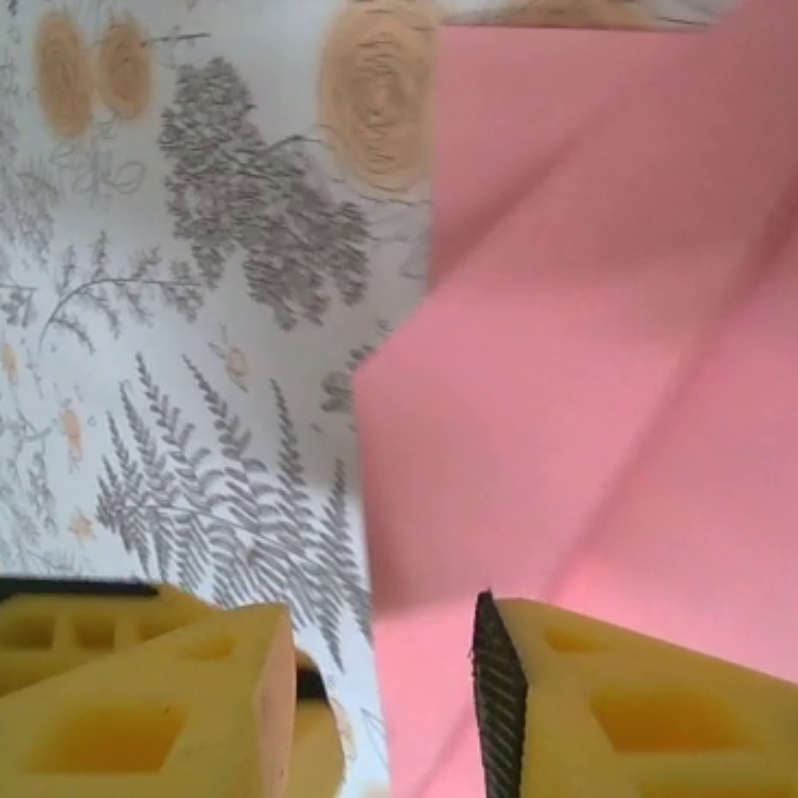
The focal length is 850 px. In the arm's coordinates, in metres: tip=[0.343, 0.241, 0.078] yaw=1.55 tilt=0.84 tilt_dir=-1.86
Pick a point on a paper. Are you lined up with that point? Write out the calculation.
Paper: pixel (722, 380)
Where the gripper would land if lowered straight down: (691, 459)
Error right in the picture ~ 0.004 m
Error up in the picture ~ 0.014 m
Picture right, in the arm's axes = (cos(yaw), sin(yaw)) = (cos(1.55), sin(1.55)) = (0.021, 1.000)
Picture up, in the arm's axes = (-sin(yaw), cos(yaw)) = (-1.000, 0.021)
Move = error right * picture right + error up * picture up = 0.004 * (0.021, 1.000) + 0.014 * (-1.000, 0.021) = (-0.014, 0.004) m
New position = tip + move = (0.343, 0.241) + (-0.014, 0.004) = (0.329, 0.245) m
Distance to move = sqrt((-0.014)**2 + 0.004**2) = 0.015 m
Lined up (within 0.02 m)? 0.015 < 0.02, so yes
